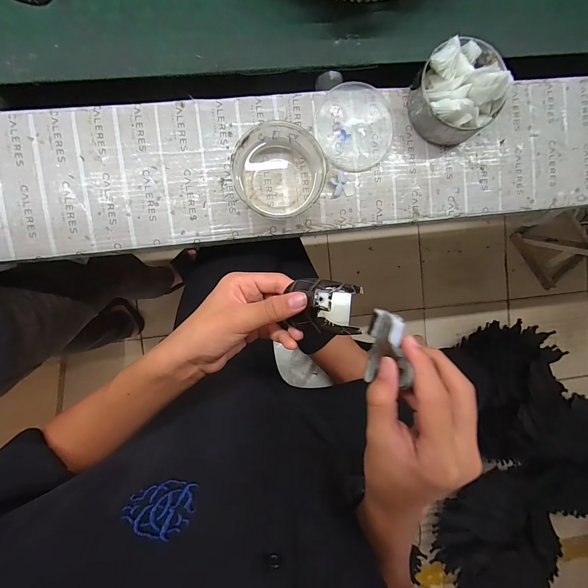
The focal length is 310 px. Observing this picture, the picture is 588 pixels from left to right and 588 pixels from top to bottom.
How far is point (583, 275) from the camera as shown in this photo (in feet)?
4.729

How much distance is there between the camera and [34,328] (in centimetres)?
50.6

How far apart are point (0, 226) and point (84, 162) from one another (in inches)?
5.67

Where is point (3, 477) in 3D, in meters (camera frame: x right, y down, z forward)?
(-0.234, 0.147, 0.248)

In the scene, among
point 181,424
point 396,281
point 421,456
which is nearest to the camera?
point 421,456

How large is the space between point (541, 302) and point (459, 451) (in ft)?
5.435

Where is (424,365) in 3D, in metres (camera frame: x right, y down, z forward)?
(0.089, 0.048, 0.209)

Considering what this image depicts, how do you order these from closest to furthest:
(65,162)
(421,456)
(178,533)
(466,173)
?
(178,533) < (421,456) < (65,162) < (466,173)

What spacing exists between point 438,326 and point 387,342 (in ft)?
4.256

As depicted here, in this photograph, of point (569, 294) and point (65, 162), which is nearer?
point (65, 162)

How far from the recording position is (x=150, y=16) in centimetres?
44.0

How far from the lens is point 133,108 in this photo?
0.428 metres

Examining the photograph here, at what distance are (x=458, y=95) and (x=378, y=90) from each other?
0.360 ft

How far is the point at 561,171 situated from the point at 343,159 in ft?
1.145

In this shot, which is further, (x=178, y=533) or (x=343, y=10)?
(x=343, y=10)

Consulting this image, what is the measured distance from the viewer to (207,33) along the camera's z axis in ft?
1.451

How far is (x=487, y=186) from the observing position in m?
0.476

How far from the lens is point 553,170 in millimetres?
486

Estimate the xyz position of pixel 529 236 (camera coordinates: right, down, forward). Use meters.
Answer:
(1.061, -0.262, 1.392)

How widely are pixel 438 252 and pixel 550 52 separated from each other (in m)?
0.922

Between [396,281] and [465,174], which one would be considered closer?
[465,174]

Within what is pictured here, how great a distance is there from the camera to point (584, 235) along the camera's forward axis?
3.791ft

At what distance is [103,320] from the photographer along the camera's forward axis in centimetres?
114.1
